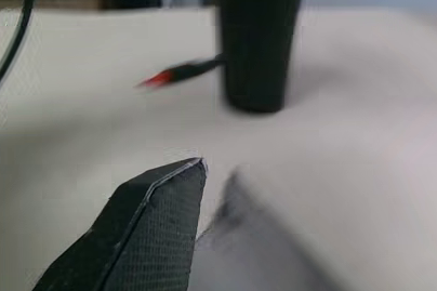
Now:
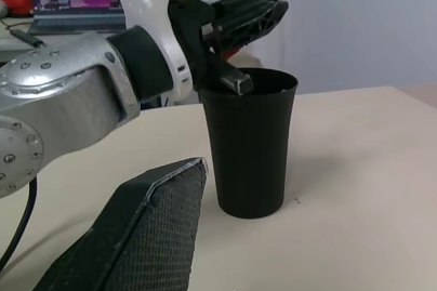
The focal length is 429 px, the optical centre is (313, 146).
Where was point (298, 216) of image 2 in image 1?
[299, 118]
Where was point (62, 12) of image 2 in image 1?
out of view
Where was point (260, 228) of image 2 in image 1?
[262, 129]
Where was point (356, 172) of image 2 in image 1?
[360, 84]
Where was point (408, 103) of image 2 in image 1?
[417, 27]
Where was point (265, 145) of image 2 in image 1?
[272, 40]
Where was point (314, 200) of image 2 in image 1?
[316, 105]
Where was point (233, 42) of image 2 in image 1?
moved
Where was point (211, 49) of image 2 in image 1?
moved
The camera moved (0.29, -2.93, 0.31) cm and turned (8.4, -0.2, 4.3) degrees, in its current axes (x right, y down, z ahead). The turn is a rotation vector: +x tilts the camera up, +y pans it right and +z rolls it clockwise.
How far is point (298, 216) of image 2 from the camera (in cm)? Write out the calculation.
Same point in image 1: (299, 118)
Lens distortion: small
With the camera's turn undone = (299, 118) rotated by (-8.4, 0.2, -4.3) degrees = (301, 182)
Disparity in y = 182 − 216 = -34 px
Pixels from centre = 182 − 146 = 36 px
Depth = (focal length × move down − pixels from centre × move ahead) ÷ disparity = (429 × (-2.93) − 36 × 0.31) ÷ (-34) = (-1256.97 − 11.16) ÷ (-34) = -1268.13 ÷ (-34) = 37.3 cm
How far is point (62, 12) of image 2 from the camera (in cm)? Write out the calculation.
Same point in image 1: out of view, so can't triangulate
Depth ≈ 109.8 cm
